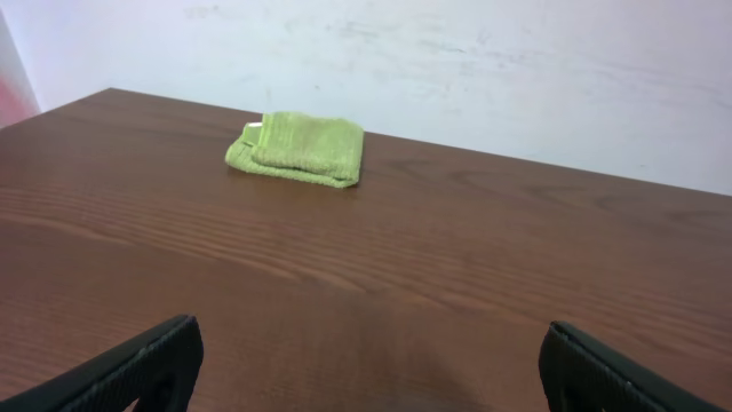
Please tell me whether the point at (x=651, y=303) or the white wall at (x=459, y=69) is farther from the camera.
The white wall at (x=459, y=69).

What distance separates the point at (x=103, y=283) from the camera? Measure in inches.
12.0 inches.

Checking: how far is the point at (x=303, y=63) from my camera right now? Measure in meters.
0.630 meters.

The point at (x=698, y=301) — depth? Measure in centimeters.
36.9 centimeters.

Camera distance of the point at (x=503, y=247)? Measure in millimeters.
404 millimeters.

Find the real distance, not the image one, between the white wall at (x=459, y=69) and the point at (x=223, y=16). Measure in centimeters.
39.9 centimeters.

